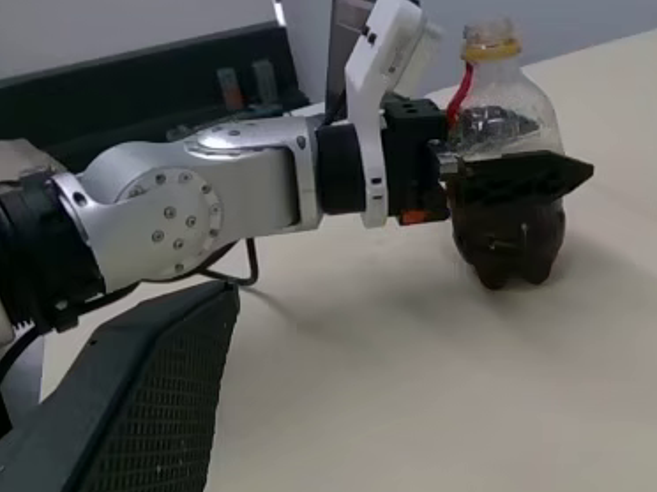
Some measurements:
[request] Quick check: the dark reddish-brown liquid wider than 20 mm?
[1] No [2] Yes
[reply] 2
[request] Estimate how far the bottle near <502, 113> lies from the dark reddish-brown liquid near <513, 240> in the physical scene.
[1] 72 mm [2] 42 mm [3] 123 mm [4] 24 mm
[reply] 1
